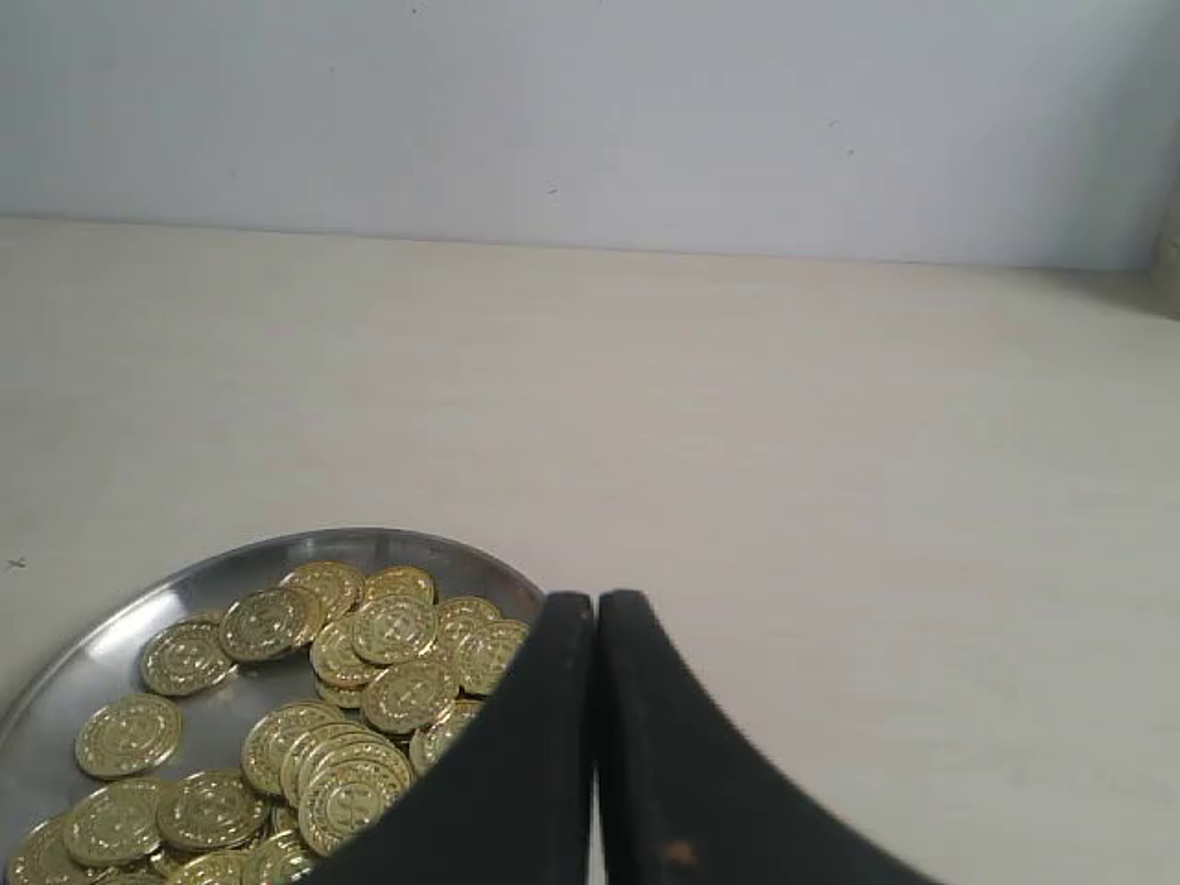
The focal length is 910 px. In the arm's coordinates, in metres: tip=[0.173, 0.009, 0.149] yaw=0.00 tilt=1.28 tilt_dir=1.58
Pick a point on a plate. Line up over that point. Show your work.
Plate: at (111, 637)
Going straight down, the gripper lands: below the image
Offset right in the image: about -0.178 m
Offset up in the image: about 0.149 m
Image right, in the arm's axes = (cos(yaw), sin(yaw)) = (cos(0.00), sin(0.00)) = (1.000, 0.000)
Image up, in the arm's axes = (-sin(yaw), cos(yaw)) = (0.000, 1.000)
Move = offset right * image right + offset up * image up = -0.178 * (1.000, 0.000) + 0.149 * (0.000, 1.000) = (-0.178, 0.149) m
Target = tip + move = (0.173, 0.009) + (-0.178, 0.149) = (-0.005, 0.158) m
Length of the move = sqrt((-0.178)^2 + 0.149^2) = 0.232 m
Lined up to begin with (within 0.02 m)? 0.232 >= 0.02, so no
